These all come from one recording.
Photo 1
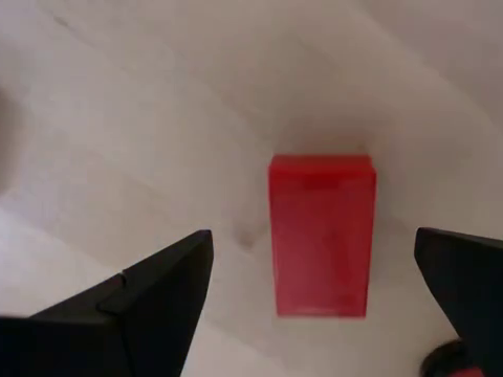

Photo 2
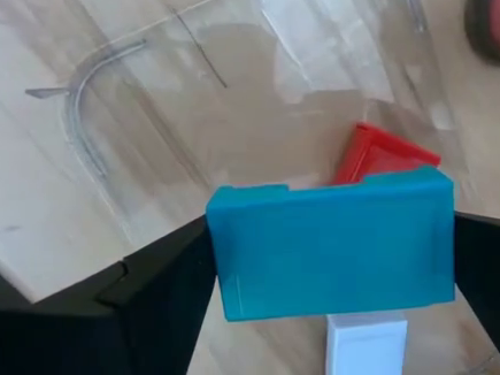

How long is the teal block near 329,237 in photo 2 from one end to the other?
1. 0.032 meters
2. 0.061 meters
2
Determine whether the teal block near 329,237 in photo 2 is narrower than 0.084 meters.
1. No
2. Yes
2
